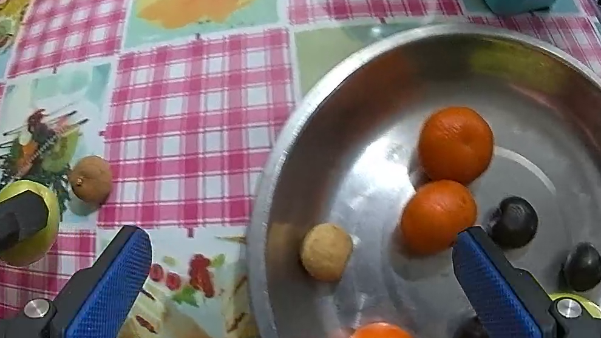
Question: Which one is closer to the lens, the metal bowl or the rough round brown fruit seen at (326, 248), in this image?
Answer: the rough round brown fruit

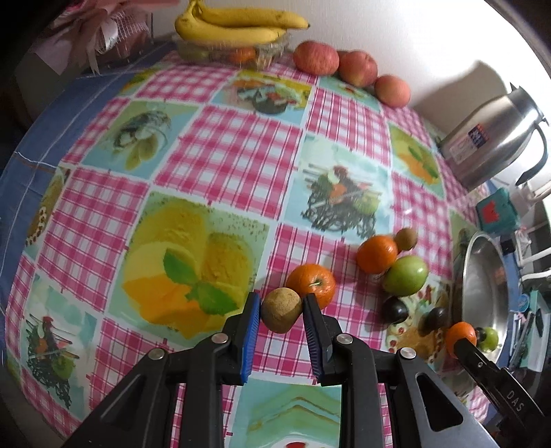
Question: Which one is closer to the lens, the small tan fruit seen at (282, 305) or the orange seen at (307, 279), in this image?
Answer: the small tan fruit

